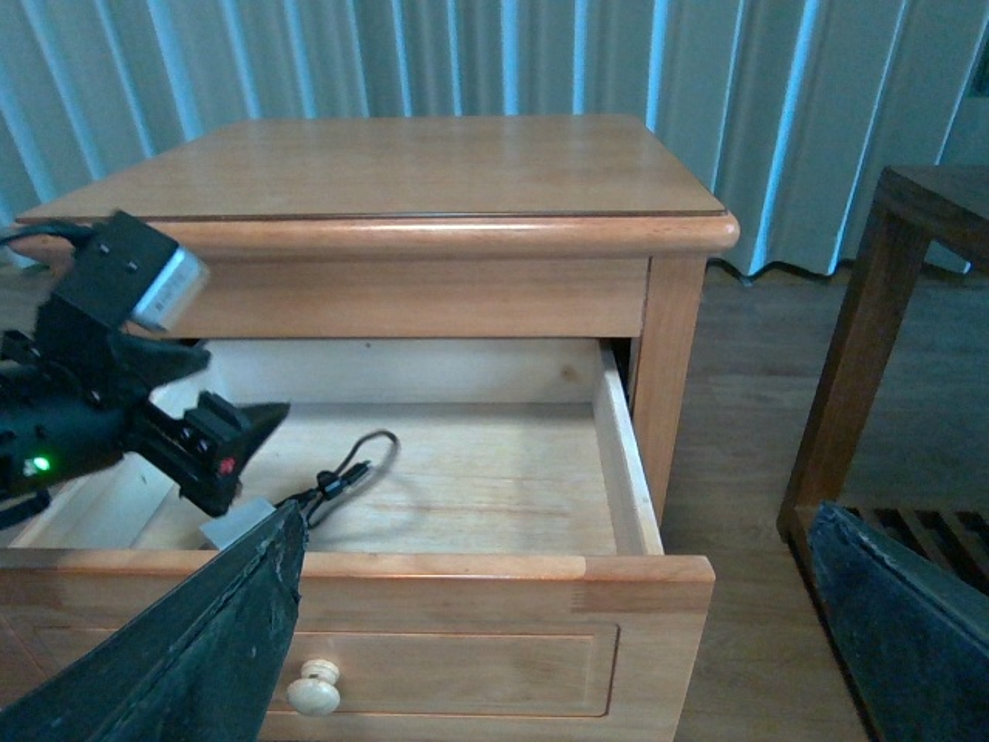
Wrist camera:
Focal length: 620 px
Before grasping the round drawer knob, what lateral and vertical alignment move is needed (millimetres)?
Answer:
left 93 millimeters / down 204 millimeters
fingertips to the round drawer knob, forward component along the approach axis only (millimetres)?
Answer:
98 millimeters
